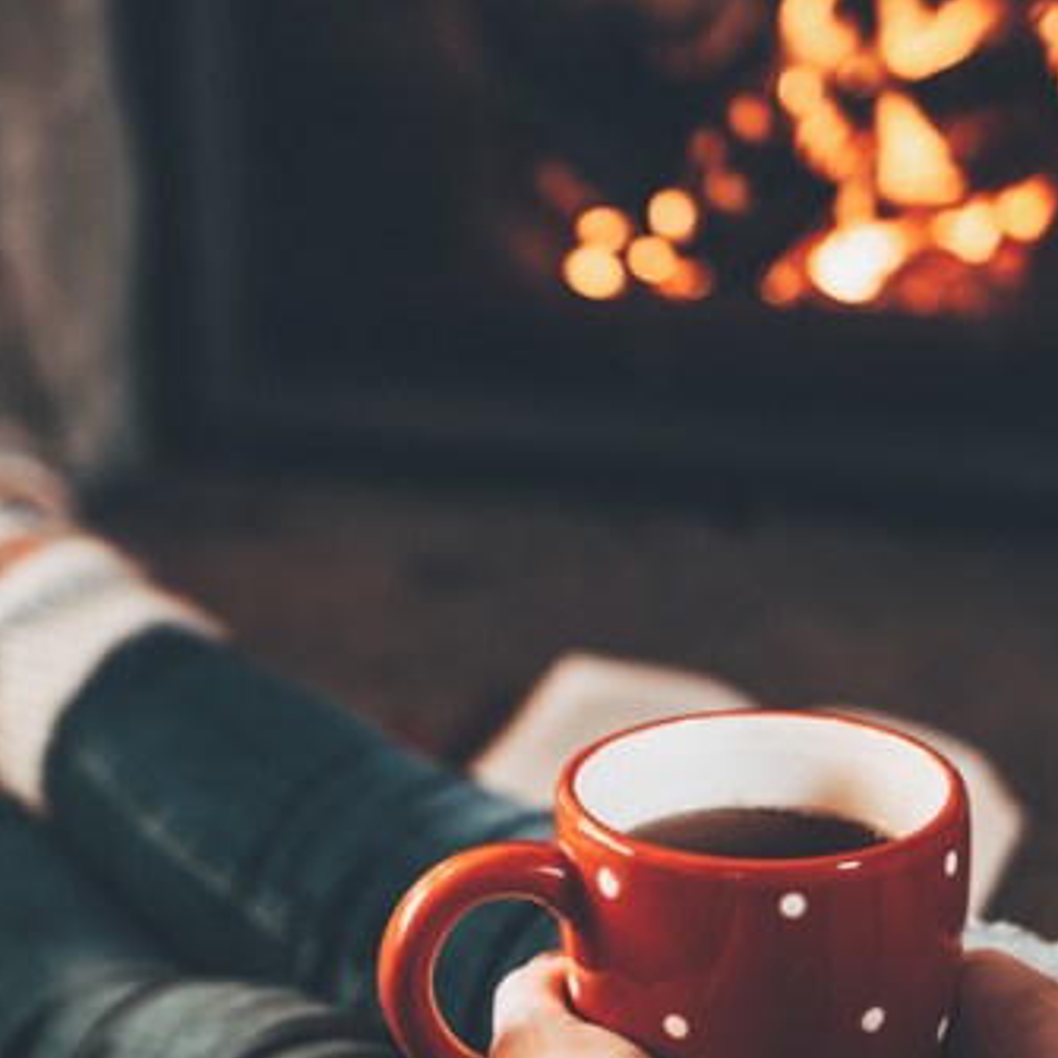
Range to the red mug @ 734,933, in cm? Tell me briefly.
The distance between the lens and the red mug @ 734,933 is 54.2 cm.
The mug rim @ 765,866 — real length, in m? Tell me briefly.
Judging from the image, the mug rim @ 765,866 is about 0.090 m long.
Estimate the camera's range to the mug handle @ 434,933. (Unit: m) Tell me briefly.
In camera coordinates, the mug handle @ 434,933 has a depth of 0.569 m.
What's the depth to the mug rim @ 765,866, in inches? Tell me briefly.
The estimated depth of the mug rim @ 765,866 from the camera is 21.0 in.
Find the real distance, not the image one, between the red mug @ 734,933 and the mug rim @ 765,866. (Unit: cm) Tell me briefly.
Measured point to point, the red mug @ 734,933 and the mug rim @ 765,866 are 1.8 cm apart.
